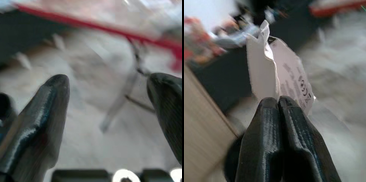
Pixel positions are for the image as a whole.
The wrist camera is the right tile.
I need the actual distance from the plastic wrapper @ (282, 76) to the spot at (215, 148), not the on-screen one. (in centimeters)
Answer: 88.7 centimeters
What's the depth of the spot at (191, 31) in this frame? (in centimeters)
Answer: 88.0 centimeters
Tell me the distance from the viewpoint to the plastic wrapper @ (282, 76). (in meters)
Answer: 0.148 meters
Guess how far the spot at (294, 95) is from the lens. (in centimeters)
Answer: 14.5 centimeters
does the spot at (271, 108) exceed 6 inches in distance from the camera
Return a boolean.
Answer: False
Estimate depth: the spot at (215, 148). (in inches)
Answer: 34.8 inches
